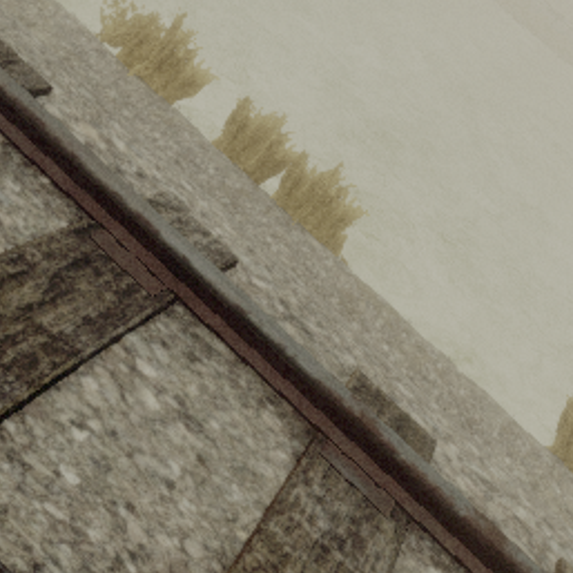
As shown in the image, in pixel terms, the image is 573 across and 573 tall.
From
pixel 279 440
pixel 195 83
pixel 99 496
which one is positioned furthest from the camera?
pixel 195 83

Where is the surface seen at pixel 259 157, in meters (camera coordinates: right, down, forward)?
(-0.19, -1.00, 5.49)

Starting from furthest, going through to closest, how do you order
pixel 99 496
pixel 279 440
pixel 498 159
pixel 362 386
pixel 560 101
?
1. pixel 560 101
2. pixel 498 159
3. pixel 362 386
4. pixel 279 440
5. pixel 99 496

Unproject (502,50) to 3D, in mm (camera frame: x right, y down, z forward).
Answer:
(7101, -7761, 21849)

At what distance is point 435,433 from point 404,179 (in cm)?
623

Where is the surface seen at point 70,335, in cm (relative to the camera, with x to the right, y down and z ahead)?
(-80, 15, 307)

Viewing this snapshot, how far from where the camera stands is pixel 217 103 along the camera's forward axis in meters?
8.16

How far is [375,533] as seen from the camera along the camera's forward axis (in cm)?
323

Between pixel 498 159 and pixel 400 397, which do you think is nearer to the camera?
pixel 400 397

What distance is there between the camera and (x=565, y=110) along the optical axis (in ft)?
67.8

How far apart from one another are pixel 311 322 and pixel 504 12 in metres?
27.7

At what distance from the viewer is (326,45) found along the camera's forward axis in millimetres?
11932

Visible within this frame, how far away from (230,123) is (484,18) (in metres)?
22.5

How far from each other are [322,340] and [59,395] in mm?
1469

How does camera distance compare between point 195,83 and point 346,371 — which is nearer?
point 346,371

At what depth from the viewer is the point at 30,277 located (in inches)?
124

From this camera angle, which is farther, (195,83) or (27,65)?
(195,83)

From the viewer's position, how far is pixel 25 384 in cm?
283

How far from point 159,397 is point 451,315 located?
17.0ft

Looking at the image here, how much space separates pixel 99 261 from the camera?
11.2 feet

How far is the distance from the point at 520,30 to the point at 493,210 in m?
19.9

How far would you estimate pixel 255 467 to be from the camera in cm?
321

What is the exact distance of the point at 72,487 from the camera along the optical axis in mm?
2746
